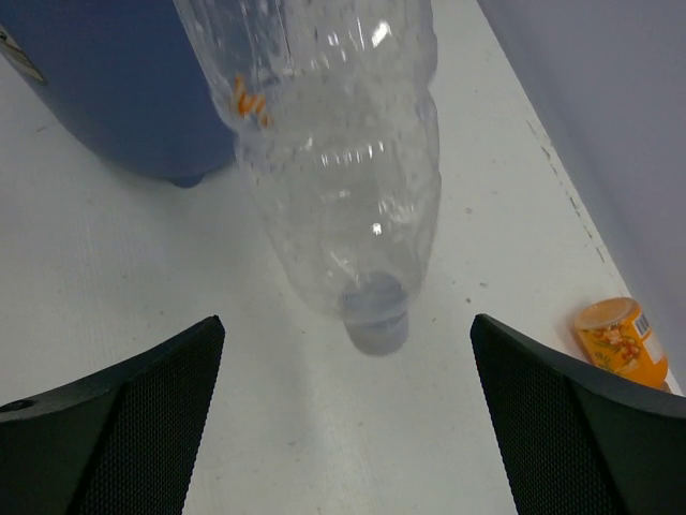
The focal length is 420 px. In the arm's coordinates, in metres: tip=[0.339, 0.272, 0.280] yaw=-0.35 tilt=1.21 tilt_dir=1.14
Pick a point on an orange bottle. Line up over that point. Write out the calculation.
Orange bottle: pixel (615, 333)
Going straight down, the gripper lands at: (294, 373)
Error right in the image ≈ 0.305 m
Error up in the image ≈ 0.036 m
Image right, in the arm's axes = (cos(yaw), sin(yaw)) = (cos(-0.35), sin(-0.35)) = (0.939, -0.343)
Image up, in the arm's axes = (-sin(yaw), cos(yaw)) = (0.343, 0.939)
Move = error right × image right + error up × image up = 0.305 × (0.939, -0.343) + 0.036 × (0.343, 0.939) = (0.299, -0.071) m
New position = tip + move = (0.339, 0.272) + (0.299, -0.071) = (0.638, 0.201) m
Length of the move = √(0.299² + (-0.071)²) = 0.307 m
Lined up to begin with (within 0.02 m)? 0.307 ≥ 0.02, so no
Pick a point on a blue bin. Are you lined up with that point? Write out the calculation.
Blue bin: pixel (113, 67)
Going straight down, the gripper lands at: (294, 373)
Error right in the image ≈ -0.130 m
Error up in the image ≈ 0.166 m
Image right, in the arm's axes = (cos(yaw), sin(yaw)) = (cos(-0.35), sin(-0.35)) = (0.939, -0.343)
Image up, in the arm's axes = (-sin(yaw), cos(yaw)) = (0.343, 0.939)
Move = error right × image right + error up × image up = -0.130 × (0.939, -0.343) + 0.166 × (0.343, 0.939) = (-0.065, 0.200) m
New position = tip + move = (0.339, 0.272) + (-0.065, 0.200) = (0.274, 0.472) m
Length of the move = √((-0.065)² + 0.200²) = 0.210 m
Lined up (within 0.02 m)? 0.210 ≥ 0.02, so no
